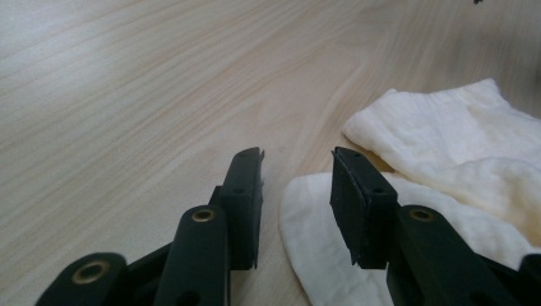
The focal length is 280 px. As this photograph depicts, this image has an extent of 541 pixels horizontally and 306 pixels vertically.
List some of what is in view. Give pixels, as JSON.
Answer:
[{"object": "cloth", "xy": [459, 139]}]

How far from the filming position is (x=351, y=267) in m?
0.118

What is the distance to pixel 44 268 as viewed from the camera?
3.80 inches

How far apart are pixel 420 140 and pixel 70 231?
158 mm

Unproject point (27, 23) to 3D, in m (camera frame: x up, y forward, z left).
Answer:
(0.072, 0.153, 0.135)

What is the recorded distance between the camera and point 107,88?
0.141 meters

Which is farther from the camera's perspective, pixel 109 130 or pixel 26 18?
pixel 26 18

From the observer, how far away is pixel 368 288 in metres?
0.115

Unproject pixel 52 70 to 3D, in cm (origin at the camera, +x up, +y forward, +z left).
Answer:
(4.2, 14.0, 11.1)

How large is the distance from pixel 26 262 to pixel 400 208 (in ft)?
0.407

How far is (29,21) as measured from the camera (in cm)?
15.4

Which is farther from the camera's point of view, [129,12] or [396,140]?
[129,12]

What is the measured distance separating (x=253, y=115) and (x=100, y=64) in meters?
0.087

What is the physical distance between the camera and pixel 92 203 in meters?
0.111

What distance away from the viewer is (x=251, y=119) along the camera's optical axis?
149 millimetres

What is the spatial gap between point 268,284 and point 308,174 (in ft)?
0.179

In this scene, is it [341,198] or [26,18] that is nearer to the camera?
[341,198]

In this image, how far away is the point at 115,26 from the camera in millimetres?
166
